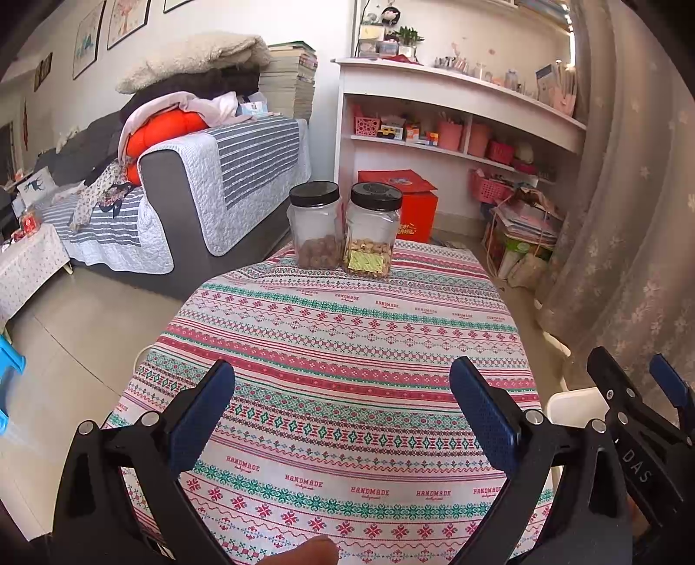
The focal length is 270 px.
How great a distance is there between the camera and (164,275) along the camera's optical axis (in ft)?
2.298

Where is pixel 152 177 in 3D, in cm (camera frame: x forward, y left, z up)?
(48.9, 46.1, 26.6)

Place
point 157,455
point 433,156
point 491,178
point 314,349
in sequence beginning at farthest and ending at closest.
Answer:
point 433,156, point 491,178, point 314,349, point 157,455

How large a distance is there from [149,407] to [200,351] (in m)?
0.121

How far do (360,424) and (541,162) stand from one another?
1.250m

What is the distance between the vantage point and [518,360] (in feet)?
1.196

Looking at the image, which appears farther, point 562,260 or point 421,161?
point 421,161

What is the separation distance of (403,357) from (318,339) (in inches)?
5.05

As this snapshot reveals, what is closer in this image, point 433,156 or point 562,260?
point 562,260

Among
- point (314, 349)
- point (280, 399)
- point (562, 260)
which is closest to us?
point (280, 399)

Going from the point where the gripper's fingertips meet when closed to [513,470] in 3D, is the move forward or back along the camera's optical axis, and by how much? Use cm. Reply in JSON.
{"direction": "back", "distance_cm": 8.1}

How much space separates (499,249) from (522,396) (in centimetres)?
86.5

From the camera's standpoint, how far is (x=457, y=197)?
47.84 inches

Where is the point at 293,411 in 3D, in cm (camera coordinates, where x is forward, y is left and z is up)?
(30.0, 6.0, -15.1)

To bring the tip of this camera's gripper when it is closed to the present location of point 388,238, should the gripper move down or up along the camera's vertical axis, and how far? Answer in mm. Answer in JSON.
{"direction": "up", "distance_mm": 122}

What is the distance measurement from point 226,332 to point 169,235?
39.8 centimetres

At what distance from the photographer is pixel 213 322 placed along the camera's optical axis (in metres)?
0.401

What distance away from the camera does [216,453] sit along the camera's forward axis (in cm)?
24.1

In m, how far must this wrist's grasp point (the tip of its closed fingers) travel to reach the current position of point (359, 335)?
0.278

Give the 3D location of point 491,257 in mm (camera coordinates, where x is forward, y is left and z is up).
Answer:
(1070, -672, 138)

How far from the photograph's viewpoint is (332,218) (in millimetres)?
468

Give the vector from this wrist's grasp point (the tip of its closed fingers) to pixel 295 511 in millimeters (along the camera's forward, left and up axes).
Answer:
(70, 49, -196)

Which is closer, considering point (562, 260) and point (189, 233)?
point (189, 233)

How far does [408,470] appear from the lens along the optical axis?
24.4 centimetres

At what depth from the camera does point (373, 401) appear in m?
0.318

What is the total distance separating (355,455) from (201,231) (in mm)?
557

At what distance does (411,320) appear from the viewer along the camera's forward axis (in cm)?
43.4
